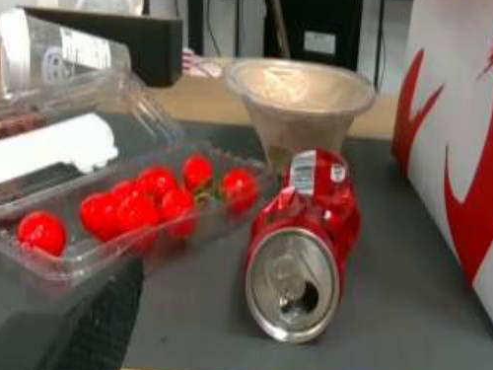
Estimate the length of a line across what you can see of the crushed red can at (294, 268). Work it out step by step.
Actual span ~ 13.5 cm
Edges: (276, 338), (326, 149)
Apparent span = sqrt((326 - 276)**2 + (338 - 149)**2) = 196 px
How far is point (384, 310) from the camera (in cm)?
31.4
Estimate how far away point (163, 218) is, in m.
0.339
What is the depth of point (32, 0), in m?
0.778
